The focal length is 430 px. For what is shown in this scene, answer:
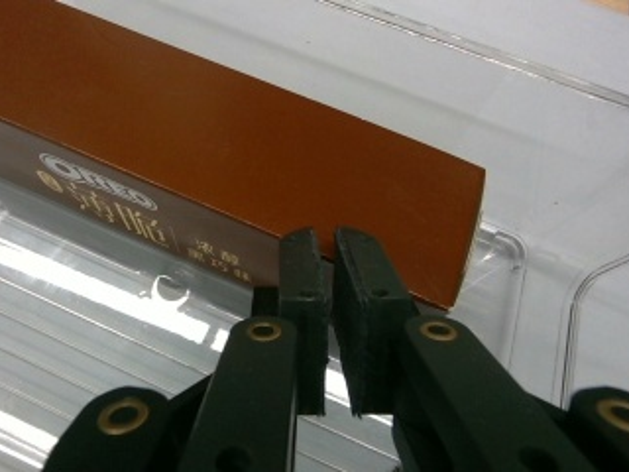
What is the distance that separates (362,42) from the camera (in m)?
0.228

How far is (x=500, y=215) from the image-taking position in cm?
19.3

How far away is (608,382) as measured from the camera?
166mm

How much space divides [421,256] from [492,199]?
118mm

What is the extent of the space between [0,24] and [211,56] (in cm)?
9.7

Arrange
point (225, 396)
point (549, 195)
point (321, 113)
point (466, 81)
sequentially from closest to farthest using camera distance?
1. point (225, 396)
2. point (321, 113)
3. point (549, 195)
4. point (466, 81)

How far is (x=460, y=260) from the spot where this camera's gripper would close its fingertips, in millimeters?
34

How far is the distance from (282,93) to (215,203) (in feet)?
0.115

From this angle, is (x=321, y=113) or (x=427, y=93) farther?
(x=427, y=93)

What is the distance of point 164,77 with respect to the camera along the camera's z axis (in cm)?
12.8

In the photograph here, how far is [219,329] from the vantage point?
0.154 metres

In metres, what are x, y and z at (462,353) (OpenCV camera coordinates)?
(0.022, 0.017, 0.065)

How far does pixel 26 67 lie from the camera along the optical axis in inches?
4.87

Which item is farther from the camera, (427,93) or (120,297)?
(427,93)

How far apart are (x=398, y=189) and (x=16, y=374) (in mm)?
139

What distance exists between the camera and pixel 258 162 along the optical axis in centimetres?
12.0

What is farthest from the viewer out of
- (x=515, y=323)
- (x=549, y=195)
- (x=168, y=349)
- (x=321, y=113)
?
(x=549, y=195)

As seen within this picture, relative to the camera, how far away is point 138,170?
0.114 metres

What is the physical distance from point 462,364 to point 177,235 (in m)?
0.102

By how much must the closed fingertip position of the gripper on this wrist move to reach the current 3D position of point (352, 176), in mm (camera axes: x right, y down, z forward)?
(9, -23, 9)

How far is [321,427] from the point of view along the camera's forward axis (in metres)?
0.145

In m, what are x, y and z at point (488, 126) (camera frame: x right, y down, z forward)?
(0.085, -0.054, 0.214)

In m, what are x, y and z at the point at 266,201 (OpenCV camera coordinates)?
(-0.013, -0.009, 0.115)

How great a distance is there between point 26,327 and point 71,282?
2.1 centimetres

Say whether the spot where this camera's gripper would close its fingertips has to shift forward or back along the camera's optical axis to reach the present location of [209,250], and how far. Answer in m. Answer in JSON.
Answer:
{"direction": "forward", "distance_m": 0.026}

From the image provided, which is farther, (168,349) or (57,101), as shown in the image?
(168,349)

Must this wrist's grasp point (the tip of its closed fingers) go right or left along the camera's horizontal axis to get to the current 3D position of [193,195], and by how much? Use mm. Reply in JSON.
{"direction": "left", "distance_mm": 34}
